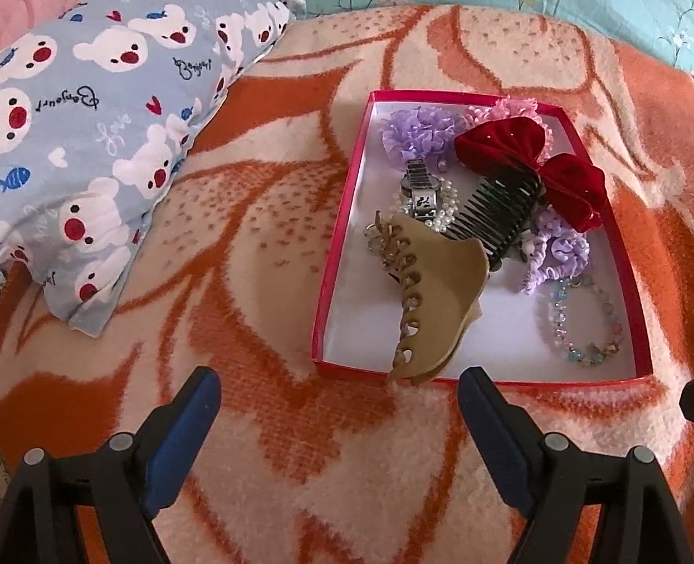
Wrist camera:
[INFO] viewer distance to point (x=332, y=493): 15 cm
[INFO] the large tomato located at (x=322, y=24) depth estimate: not in this picture
